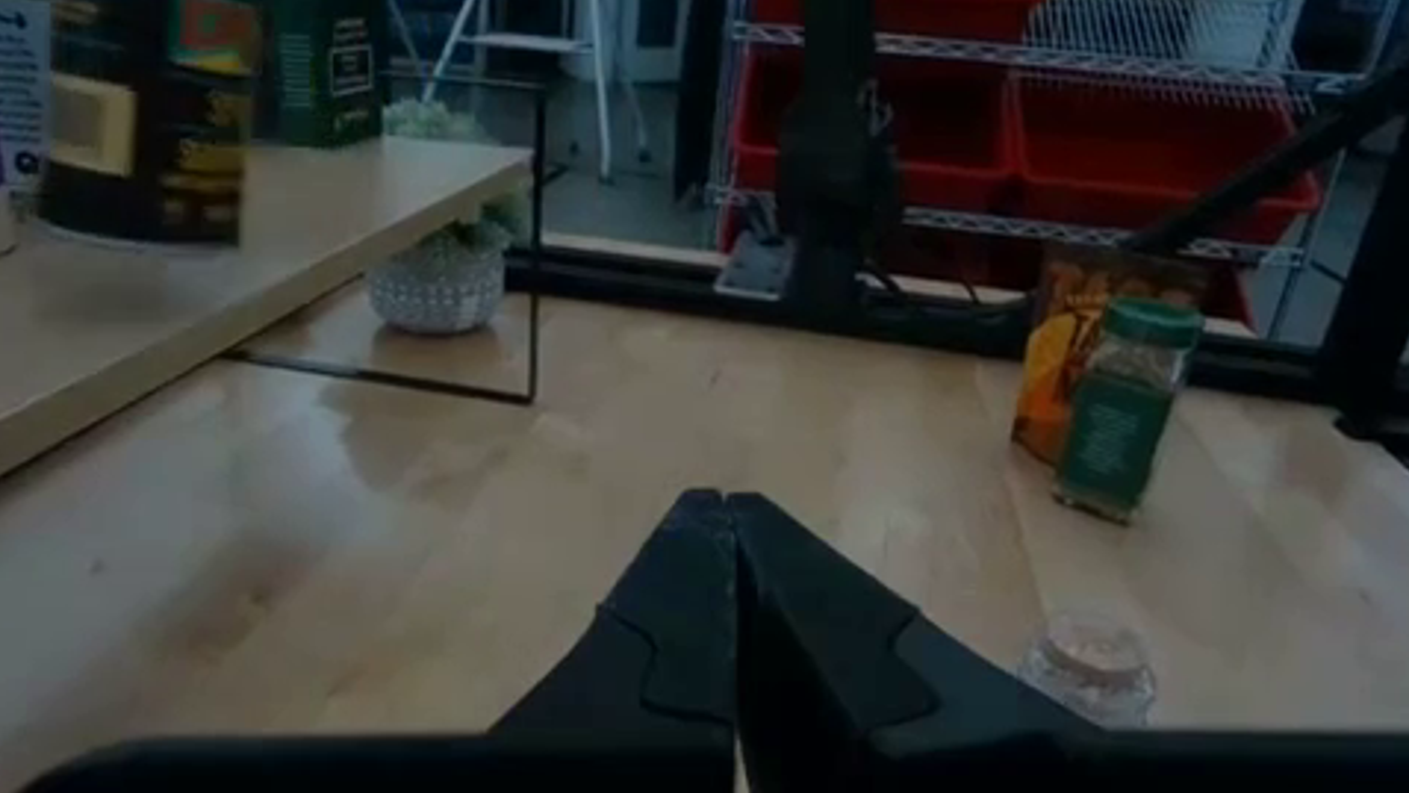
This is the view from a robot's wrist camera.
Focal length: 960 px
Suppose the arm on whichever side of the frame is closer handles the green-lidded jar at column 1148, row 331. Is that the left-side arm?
no
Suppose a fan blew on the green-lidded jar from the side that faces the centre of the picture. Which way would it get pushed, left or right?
right
